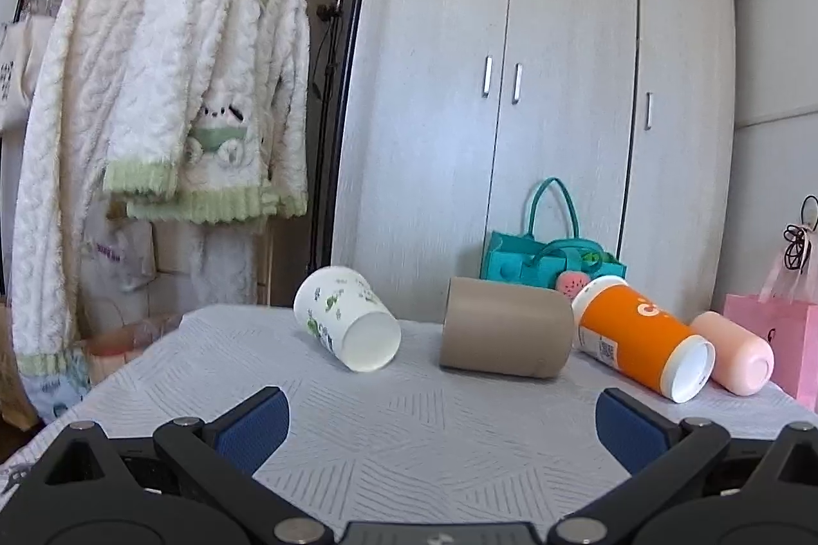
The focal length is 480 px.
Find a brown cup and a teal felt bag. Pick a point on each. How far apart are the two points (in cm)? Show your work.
Brown cup: at (501, 327), depth ~ 37.1 cm
Teal felt bag: at (511, 258), depth ~ 91.7 cm
Offset across the image ~ 12.3 cm
Depth offset = 91.7 - 37.1 = 54.6 cm
Straight-line distance = sqrt(offset across the image**2 + depth offset**2) = sqrt(12.3**2 + 54.6**2) = 56.0 cm
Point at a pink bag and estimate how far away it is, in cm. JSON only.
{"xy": [790, 325], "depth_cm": 80.8}
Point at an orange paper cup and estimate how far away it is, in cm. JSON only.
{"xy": [622, 327], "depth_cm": 40.9}
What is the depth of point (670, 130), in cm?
110.8
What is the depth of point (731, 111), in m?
1.118
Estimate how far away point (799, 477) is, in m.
0.070
